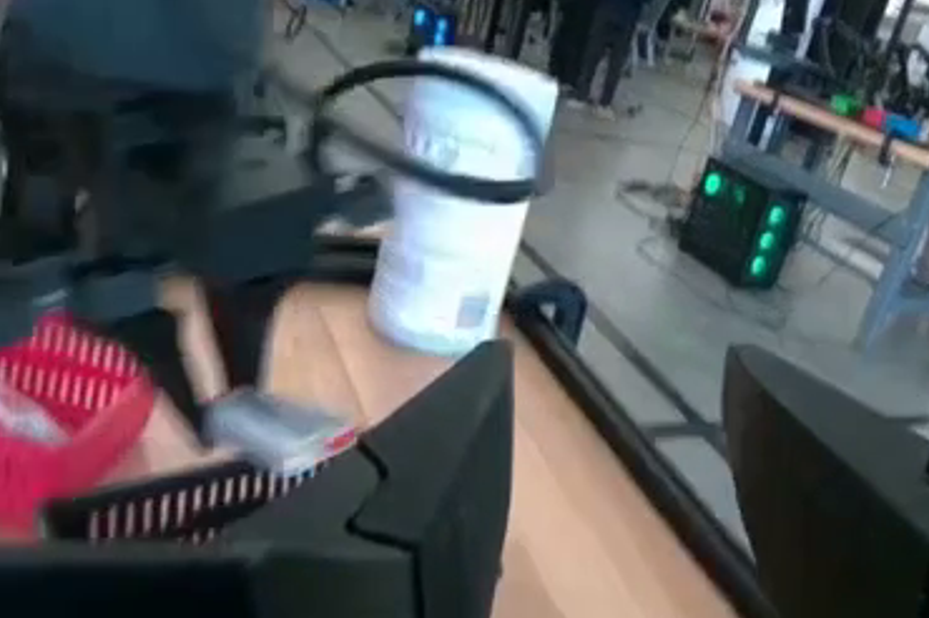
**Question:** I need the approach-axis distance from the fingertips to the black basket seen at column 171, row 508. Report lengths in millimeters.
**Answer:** 190

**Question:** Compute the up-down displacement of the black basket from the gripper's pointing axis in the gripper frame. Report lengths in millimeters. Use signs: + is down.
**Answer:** 174

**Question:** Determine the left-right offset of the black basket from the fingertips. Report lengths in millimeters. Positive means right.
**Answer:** -174

